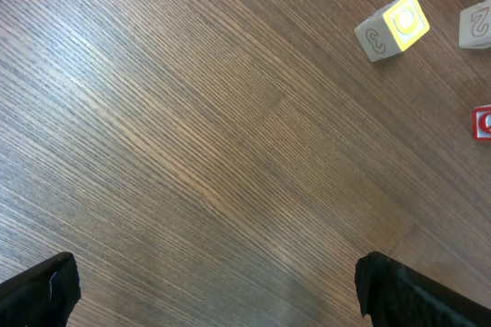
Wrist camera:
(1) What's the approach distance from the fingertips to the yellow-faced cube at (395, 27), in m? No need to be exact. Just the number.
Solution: 0.15
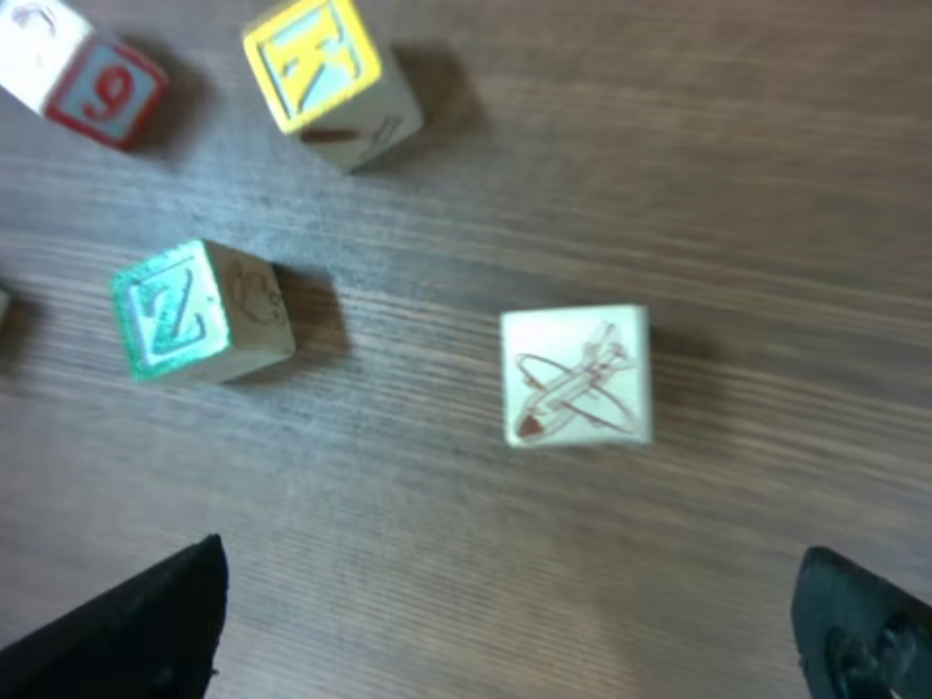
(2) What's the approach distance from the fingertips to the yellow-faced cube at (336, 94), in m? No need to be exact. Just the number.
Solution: 0.09
